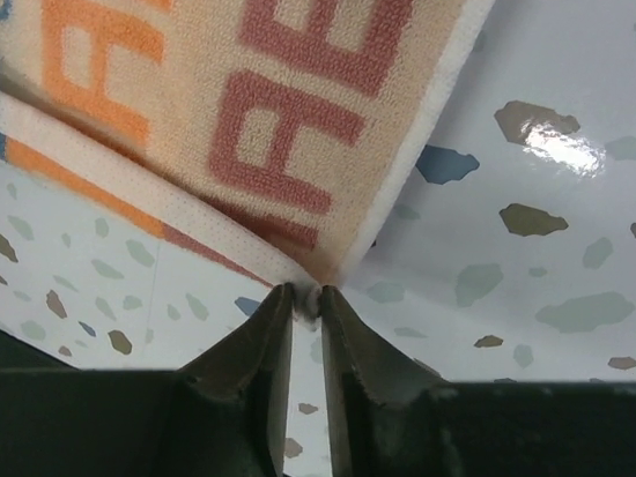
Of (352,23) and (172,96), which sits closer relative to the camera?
(352,23)

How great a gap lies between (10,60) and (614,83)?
0.588ft

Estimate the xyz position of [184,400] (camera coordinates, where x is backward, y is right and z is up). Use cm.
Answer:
(-3.8, -1.1, -1.4)

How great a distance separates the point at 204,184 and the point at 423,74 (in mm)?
73

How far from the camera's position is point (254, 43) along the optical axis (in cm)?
12.1

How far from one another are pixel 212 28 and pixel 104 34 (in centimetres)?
3.6

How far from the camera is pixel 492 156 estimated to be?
0.433ft

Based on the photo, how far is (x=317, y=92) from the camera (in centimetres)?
12.4

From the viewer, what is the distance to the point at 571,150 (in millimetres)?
125

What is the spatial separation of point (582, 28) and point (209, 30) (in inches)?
3.67

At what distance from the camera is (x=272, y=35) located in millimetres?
119

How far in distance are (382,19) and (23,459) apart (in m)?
0.113

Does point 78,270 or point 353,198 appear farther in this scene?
point 78,270

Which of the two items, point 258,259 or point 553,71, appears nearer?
point 553,71

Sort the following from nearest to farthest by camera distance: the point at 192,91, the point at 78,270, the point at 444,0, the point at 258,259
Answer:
1. the point at 444,0
2. the point at 192,91
3. the point at 258,259
4. the point at 78,270

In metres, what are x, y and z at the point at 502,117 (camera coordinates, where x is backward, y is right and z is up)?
(-0.125, 0.050, 0.033)

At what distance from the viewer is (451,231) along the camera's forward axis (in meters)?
0.149

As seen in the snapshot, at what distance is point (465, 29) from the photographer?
11.0 centimetres

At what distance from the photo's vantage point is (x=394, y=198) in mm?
137

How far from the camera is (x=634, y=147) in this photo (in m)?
0.120

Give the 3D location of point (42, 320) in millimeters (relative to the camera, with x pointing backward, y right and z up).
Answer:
(-257, -159, -47)

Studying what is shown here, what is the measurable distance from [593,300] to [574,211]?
35 mm

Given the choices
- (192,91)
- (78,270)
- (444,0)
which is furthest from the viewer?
(78,270)
